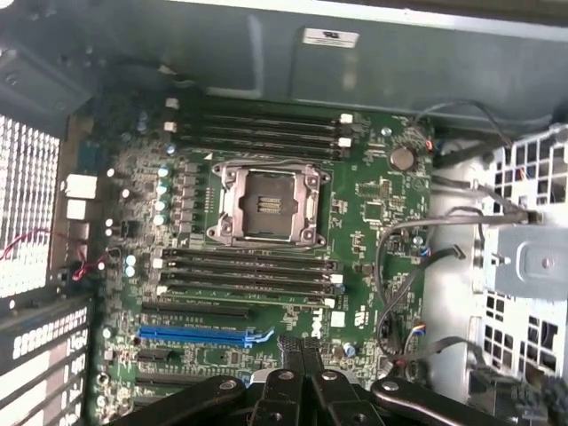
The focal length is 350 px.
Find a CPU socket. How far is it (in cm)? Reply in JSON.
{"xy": [269, 199], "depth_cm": 30.9}
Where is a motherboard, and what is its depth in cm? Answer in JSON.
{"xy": [247, 209], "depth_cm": 30.7}
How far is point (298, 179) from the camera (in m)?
0.307
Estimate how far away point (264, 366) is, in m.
0.307
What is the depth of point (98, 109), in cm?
30.7
